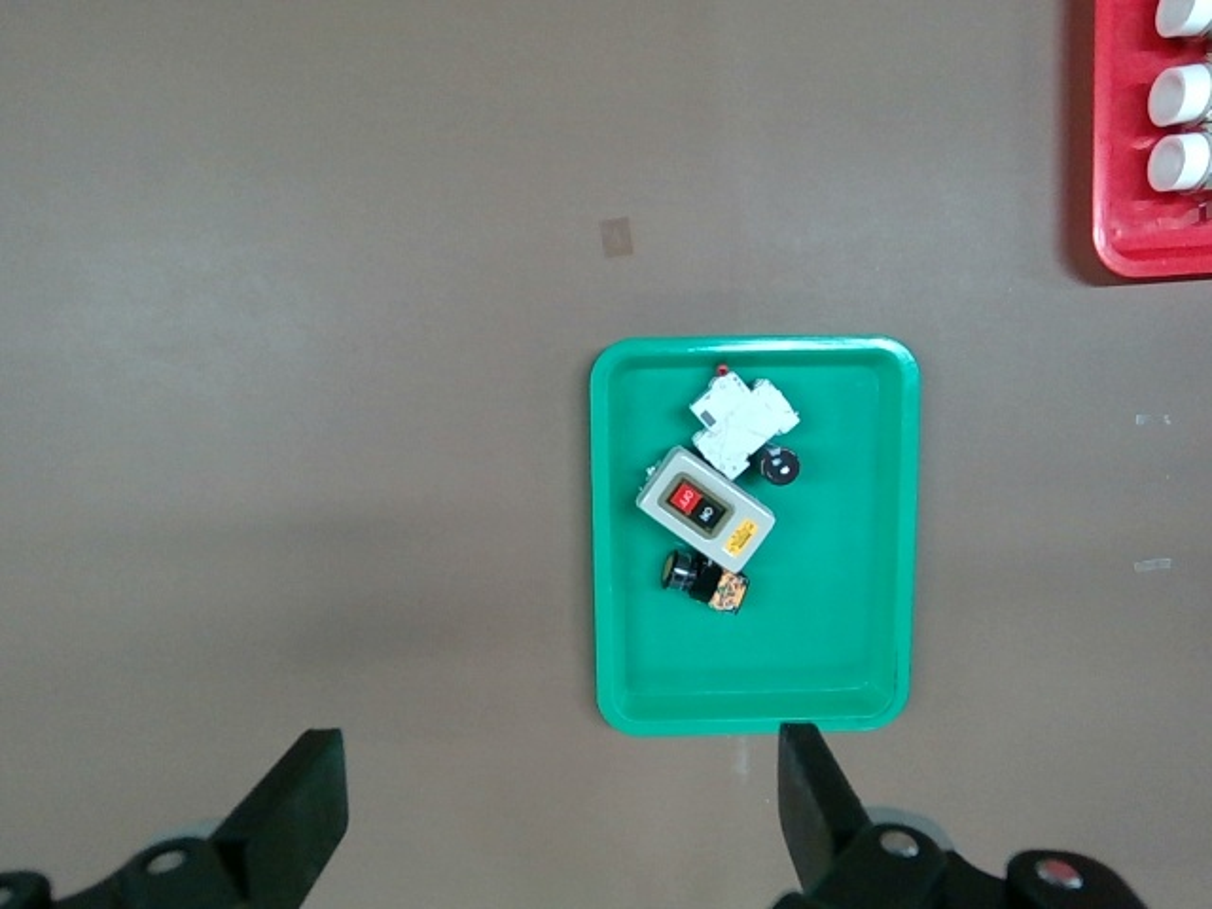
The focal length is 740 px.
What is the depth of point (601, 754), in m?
0.649
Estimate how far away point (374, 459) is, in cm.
61.5
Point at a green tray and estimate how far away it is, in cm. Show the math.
Location: (815, 652)
Opposite edges: (755, 338), (755, 731)
Span in the image = 731 - 338 = 393 px
Physical span ≈ 33.0 cm
Distance = focal length × physical span / span in the image = 740 × 33.0 / 393 = 62.1 cm
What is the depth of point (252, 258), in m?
0.593
